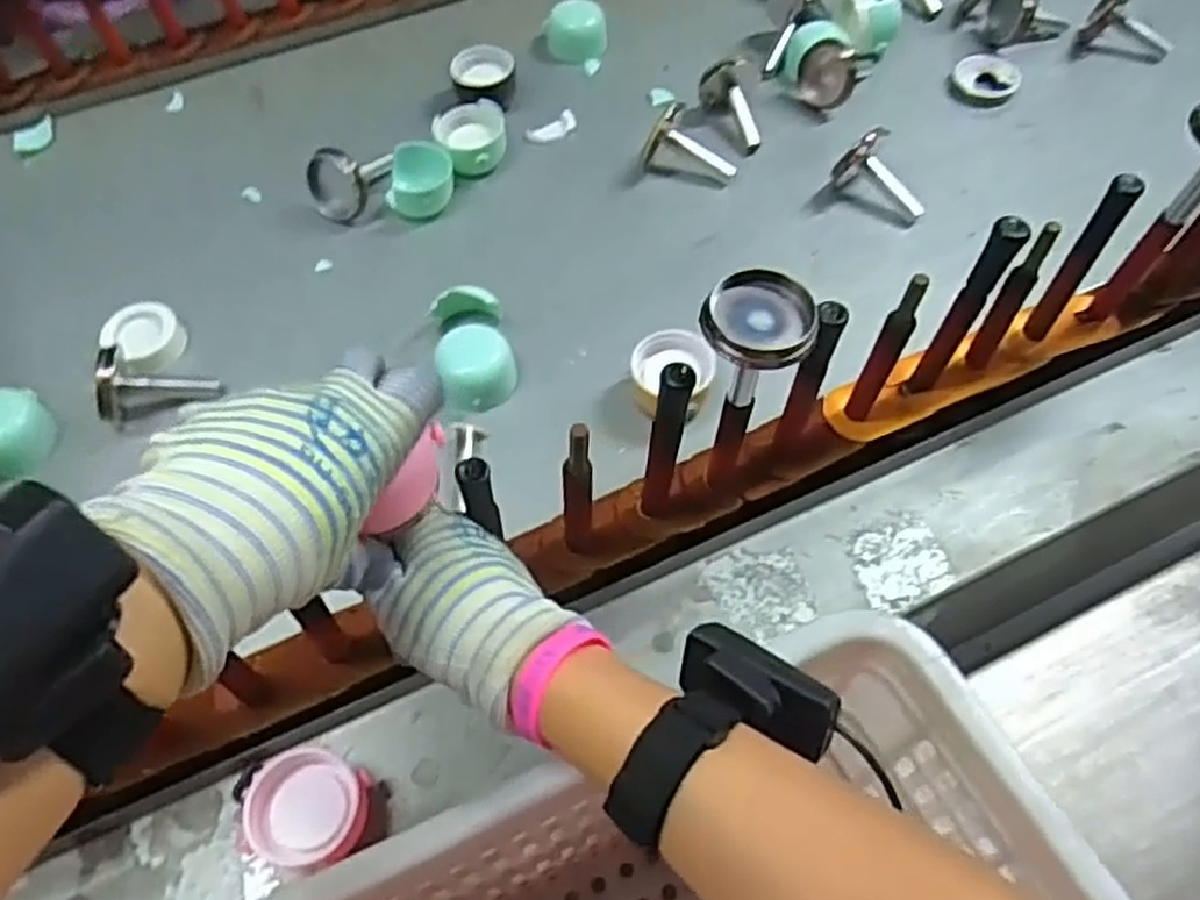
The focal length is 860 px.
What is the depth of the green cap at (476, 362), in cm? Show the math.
Opposite edges: (476, 322), (476, 413)
True span: about 6.6 cm
Span in pixels = 413 - 322 = 91 px
Distance from the camera = focal length * true span / span in pixels = 860 * 6.6 / 91 = 62.4 cm
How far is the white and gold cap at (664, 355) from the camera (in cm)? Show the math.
Opposite edges: (688, 330), (689, 418)
True span: about 6.2 cm
Span in pixels = sqrt((689 - 688)^2 + (418 - 330)^2) = 88 px
Distance from the camera = focal length * true span / span in pixels = 860 * 6.2 / 88 = 60.6 cm
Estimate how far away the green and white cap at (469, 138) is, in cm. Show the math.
Opposite edges: (469, 102), (469, 177)
True span: about 6.5 cm
Span in pixels = 177 - 102 = 75 px
Distance from the camera = focal length * true span / span in pixels = 860 * 6.5 / 75 = 74.5 cm
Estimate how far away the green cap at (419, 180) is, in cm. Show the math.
Opposite edges: (419, 140), (419, 220)
True span: about 6.8 cm
Span in pixels = 220 - 140 = 80 px
Distance from the camera = focal length * true span / span in pixels = 860 * 6.8 / 80 = 73.1 cm
